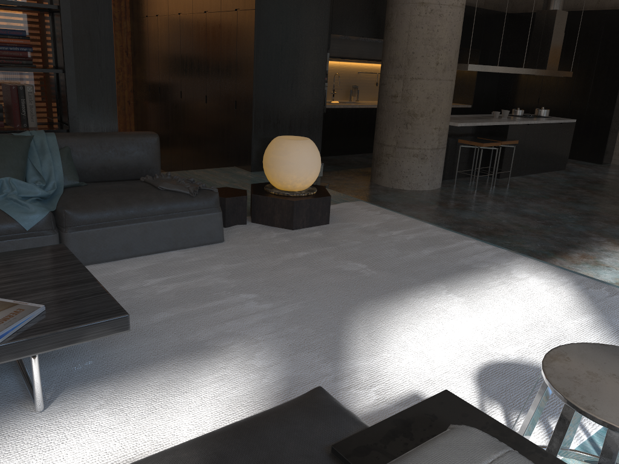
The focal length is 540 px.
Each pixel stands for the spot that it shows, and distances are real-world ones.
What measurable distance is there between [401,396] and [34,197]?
2342 mm

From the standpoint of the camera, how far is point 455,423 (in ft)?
4.38

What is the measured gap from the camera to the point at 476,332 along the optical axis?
2640mm

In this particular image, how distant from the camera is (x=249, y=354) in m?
2.32

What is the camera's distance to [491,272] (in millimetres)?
3452

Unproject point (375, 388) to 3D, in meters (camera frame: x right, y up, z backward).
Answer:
(0.26, -0.62, -2.13)

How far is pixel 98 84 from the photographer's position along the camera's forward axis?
15.7 feet

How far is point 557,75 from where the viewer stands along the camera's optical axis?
9.56m

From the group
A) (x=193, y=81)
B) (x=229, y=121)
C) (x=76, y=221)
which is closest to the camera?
(x=76, y=221)

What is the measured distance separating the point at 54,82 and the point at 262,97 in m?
2.08

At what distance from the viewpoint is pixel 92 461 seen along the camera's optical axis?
1665 millimetres

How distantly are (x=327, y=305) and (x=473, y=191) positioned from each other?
571cm

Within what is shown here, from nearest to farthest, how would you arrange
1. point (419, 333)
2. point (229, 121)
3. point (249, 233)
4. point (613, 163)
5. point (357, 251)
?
point (419, 333)
point (357, 251)
point (249, 233)
point (229, 121)
point (613, 163)

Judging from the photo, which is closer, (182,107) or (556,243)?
(556,243)

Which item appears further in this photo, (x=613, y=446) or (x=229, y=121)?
(x=229, y=121)

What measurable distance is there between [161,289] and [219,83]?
4.06 metres

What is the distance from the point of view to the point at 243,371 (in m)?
2.19

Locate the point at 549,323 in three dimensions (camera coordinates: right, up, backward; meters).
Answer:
(1.25, -0.48, -2.79)

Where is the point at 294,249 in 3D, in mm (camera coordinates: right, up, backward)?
(-101, -117, -3653)

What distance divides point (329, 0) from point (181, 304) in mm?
4590

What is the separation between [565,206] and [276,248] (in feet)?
17.2

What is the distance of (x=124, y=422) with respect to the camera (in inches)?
72.9

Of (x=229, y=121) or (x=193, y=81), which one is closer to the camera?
(x=229, y=121)
